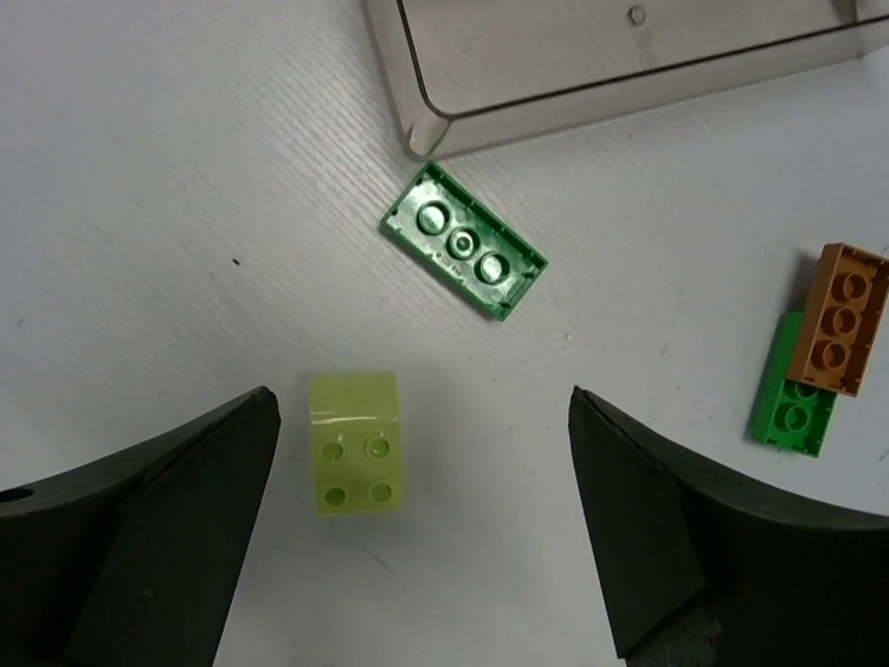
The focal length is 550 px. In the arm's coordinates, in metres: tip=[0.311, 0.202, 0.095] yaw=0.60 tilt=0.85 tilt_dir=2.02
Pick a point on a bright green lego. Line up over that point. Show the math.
Bright green lego: at (353, 409)
Going straight down, the gripper lands at: (395, 371)
Gap right in the picture ~ -0.019 m
Gap up in the picture ~ -0.010 m
Picture right, in the arm's axes = (cos(yaw), sin(yaw)) = (cos(0.60), sin(0.60)) = (0.825, 0.565)
Picture up, in the arm's axes = (-sin(yaw), cos(yaw)) = (-0.565, 0.825)
Move = gap right * picture right + gap up * picture up = -0.019 * (0.825, 0.565) + (-0.010) * (-0.565, 0.825) = (-0.010, -0.019) m
Goal = tip + move = (0.311, 0.202) + (-0.010, -0.019) = (0.301, 0.183) m
Length of the move = sqrt((-0.010)**2 + (-0.019)**2) = 0.021 m
Already lined up (within 0.02 m)? 0.021 >= 0.02, so no
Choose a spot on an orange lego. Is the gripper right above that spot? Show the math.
Orange lego: at (848, 298)
Going straight down, the gripper lands at: (395, 371)
Gap right in the picture ~ 0.200 m
Gap up in the picture ~ 0.034 m
Picture right, in the arm's axes = (cos(yaw), sin(yaw)) = (cos(0.60), sin(0.60)) = (0.825, 0.565)
Picture up, in the arm's axes = (-sin(yaw), cos(yaw)) = (-0.565, 0.825)
Move = gap right * picture right + gap up * picture up = 0.200 * (0.825, 0.565) + 0.034 * (-0.565, 0.825) = (0.146, 0.141) m
Goal = tip + move = (0.311, 0.202) + (0.146, 0.141) = (0.457, 0.343) m
Length of the move = sqrt(0.146**2 + 0.141**2) = 0.203 m
Lined up (within 0.02 m)? 0.203 >= 0.02, so no
